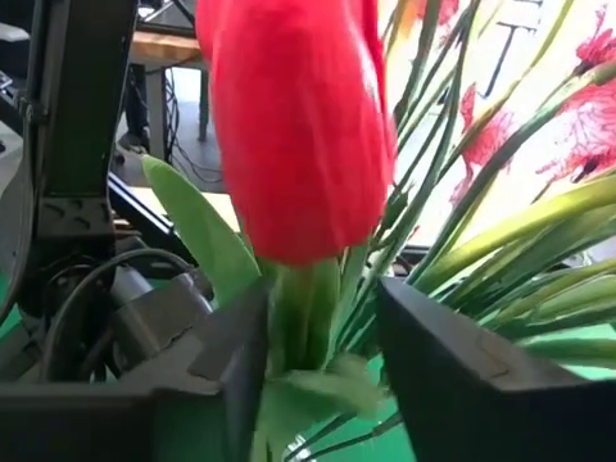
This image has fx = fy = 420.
Depth of the surface at (164, 48) from the viewer?
Answer:
Looks like 131.3 centimeters.
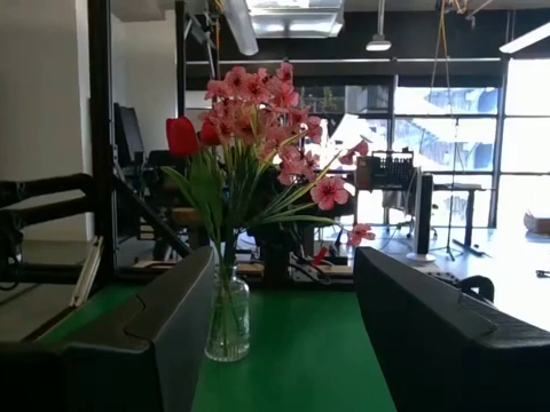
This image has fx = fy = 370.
Depth of the surface at (217, 364) from the viewer?
Answer:
Looks like 48.6 centimeters.
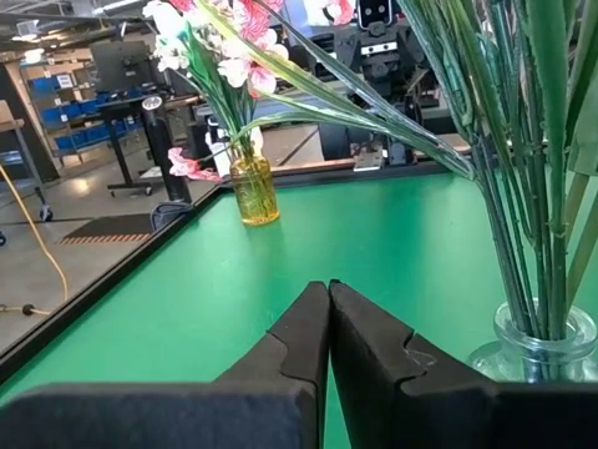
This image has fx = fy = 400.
Depth of the surface at (412, 291) from the viewer?
Answer:
Looks like 40.7 centimeters.
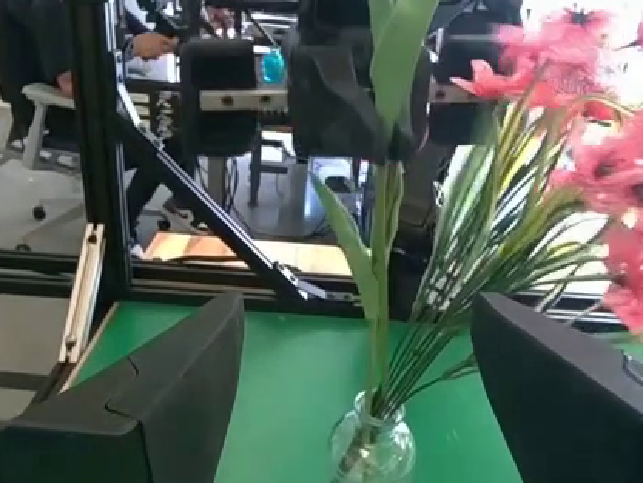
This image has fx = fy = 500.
Depth of the surface at (74, 236) from the viewer?
Answer:
Looks like 236.3 centimeters.
